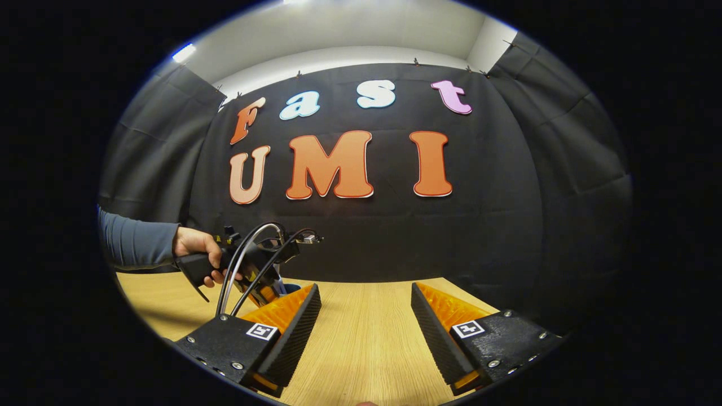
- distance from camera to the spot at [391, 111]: 26.5 inches.
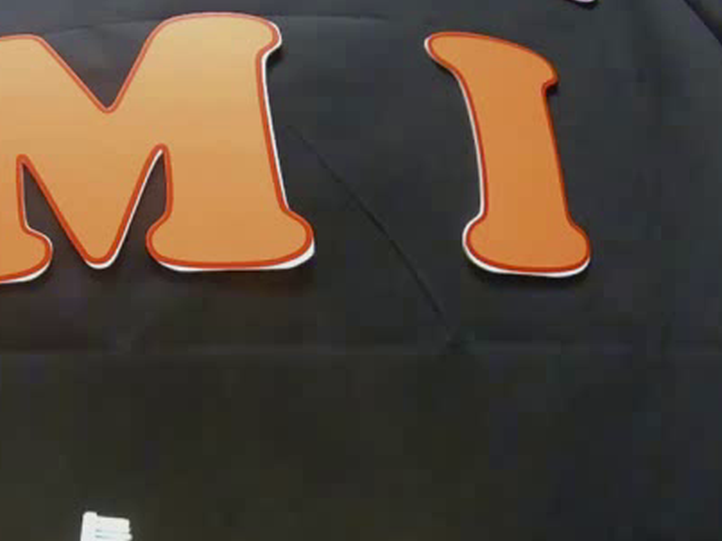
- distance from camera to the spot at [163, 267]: 20.1 inches.
